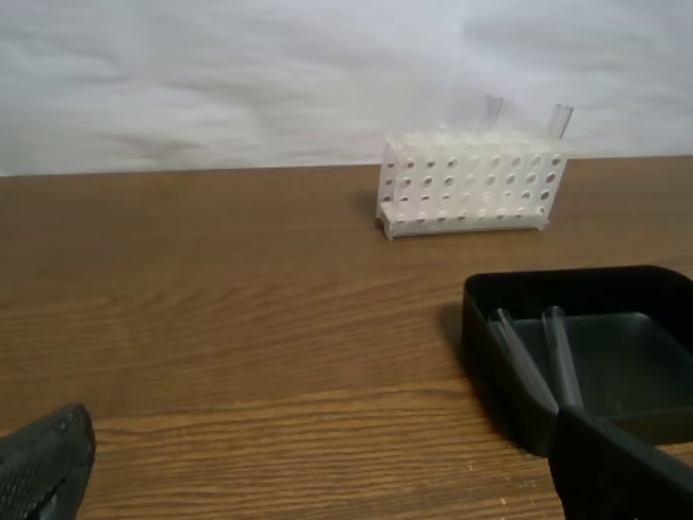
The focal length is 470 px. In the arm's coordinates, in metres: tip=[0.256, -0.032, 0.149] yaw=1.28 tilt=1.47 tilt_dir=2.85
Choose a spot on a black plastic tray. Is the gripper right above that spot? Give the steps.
Black plastic tray: pixel (682, 370)
Where the gripper would land: below the picture
Offset right in the picture ≈ 0.263 m
Offset up in the picture ≈ 0.184 m
Picture right, in the arm's axes = (cos(yaw), sin(yaw)) = (cos(1.28), sin(1.28)) = (0.287, 0.958)
Picture up, in the arm's axes = (-sin(yaw), cos(yaw)) = (-0.958, 0.287)
Move = offset right × picture right + offset up × picture up = 0.263 × (0.287, 0.958) + 0.184 × (-0.958, 0.287) = (-0.101, 0.305) m
Target = tip + move = (0.256, -0.032) + (-0.101, 0.305) = (0.155, 0.273) m
Length of the move = √((-0.101)² + 0.305²) = 0.321 m
Lined up (within 0.02 m)? 0.321 ≥ 0.02, so no
